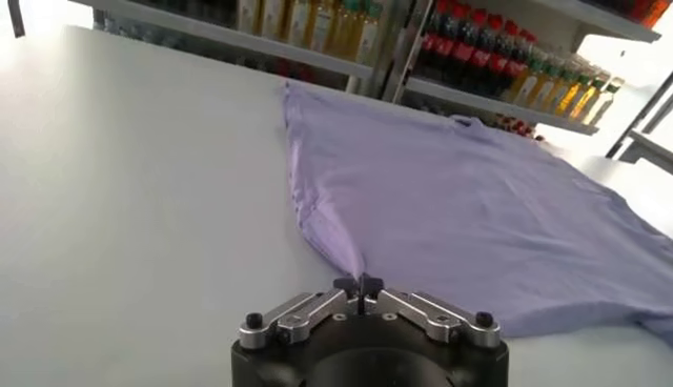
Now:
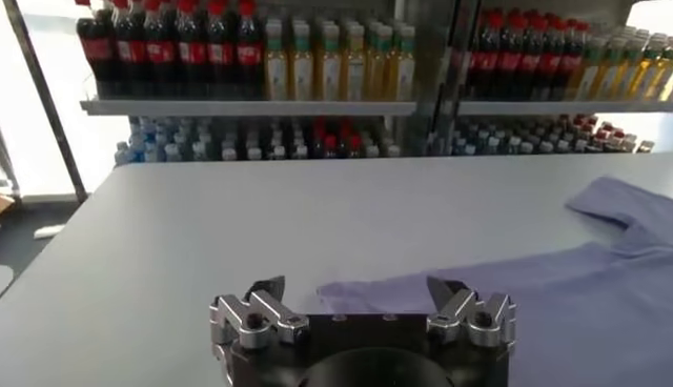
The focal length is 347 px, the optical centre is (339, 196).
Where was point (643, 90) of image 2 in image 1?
[570, 110]
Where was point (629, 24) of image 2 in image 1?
[578, 53]
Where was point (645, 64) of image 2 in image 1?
[576, 87]
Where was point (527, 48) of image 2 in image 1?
[480, 44]
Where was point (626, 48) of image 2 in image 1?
[563, 68]
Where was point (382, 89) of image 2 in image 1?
[344, 48]
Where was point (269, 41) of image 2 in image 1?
out of view
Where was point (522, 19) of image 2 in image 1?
[482, 17]
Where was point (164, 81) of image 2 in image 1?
out of view
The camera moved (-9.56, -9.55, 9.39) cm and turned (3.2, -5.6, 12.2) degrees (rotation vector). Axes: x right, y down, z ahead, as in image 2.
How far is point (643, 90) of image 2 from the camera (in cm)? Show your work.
In image 1: (570, 110)
Lens distortion: small
Corrected for the turn = (570, 110) rotated by (-3.2, 5.6, -12.2) degrees = (594, 72)
Parallax in x = 594 − 643 = -49 px
Pixels from centre = 594 − 339 = 255 px
Depth = (focal length × move right − pixels from centre × move ahead) ÷ parallax = (347 × (-9.56) − 255 × 9.39) ÷ (-49) = (-3317.32 − 2394.45) ÷ (-49) = -5711.77 ÷ (-49) = 116.6 cm
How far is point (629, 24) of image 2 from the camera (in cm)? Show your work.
In image 1: (578, 53)
Lens distortion: small
Corrected for the turn = (578, 53) rotated by (-3.2, 5.6, -12.2) degrees = (588, 13)
Parallax in x = 588 − 629 = -41 px
Pixels from centre = 588 − 339 = 249 px
Depth = (focal length × move right − pixels from centre × move ahead) ÷ parallax = (347 × (-9.56) − 249 × 9.39) ÷ (-41) = (-3317.32 − 2338.11) ÷ (-41) = -5655.43 ÷ (-41) = 137.9 cm
